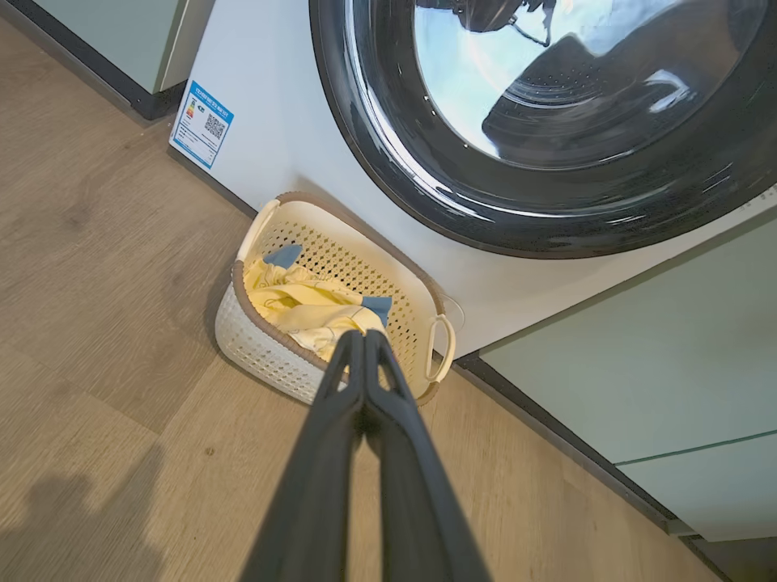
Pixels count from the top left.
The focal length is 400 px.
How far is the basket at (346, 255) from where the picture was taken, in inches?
23.5 inches, roughly.
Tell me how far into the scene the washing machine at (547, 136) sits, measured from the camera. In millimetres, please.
Somewhere near 427 millimetres.
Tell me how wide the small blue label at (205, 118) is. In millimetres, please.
Around 74 millimetres across.
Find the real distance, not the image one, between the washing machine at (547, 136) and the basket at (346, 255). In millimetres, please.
~309 millimetres
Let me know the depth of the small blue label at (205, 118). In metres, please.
Around 0.545 metres.
